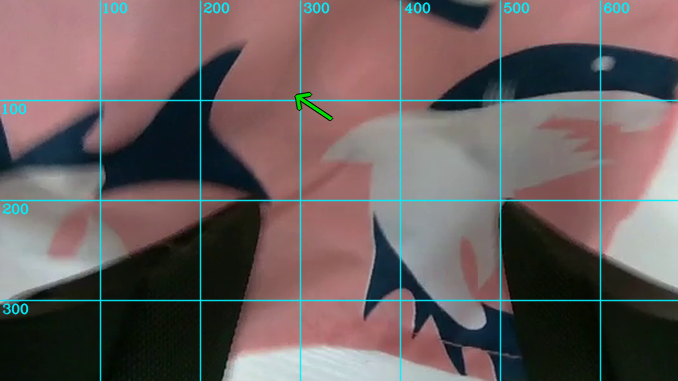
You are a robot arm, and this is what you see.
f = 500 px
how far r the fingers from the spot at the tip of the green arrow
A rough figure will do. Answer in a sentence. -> From the fingertips, the distance to the spot at the tip of the green arrow comes to 4 cm.
